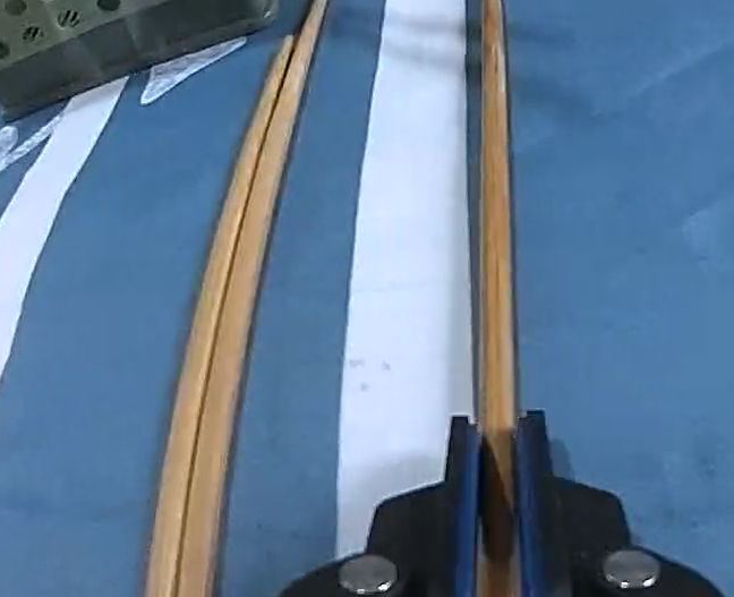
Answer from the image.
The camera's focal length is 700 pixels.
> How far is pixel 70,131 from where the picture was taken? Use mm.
243mm
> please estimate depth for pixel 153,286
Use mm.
182mm
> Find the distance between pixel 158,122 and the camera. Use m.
0.227m
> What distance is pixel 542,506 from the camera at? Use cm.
8.9cm
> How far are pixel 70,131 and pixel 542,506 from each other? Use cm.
22.5cm
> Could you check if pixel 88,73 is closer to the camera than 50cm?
yes
